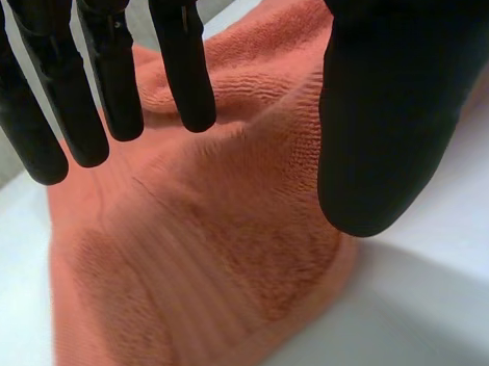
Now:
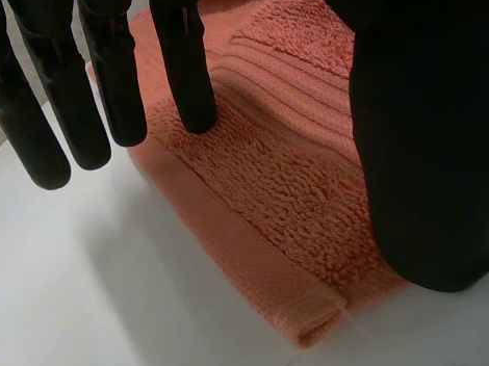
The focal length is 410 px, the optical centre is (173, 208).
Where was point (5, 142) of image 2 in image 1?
out of view
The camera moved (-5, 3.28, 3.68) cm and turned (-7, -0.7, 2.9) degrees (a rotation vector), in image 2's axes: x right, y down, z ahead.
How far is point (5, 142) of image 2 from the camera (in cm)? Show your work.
Same point in image 1: out of view, so can't triangulate
Depth ~ 54.7 cm
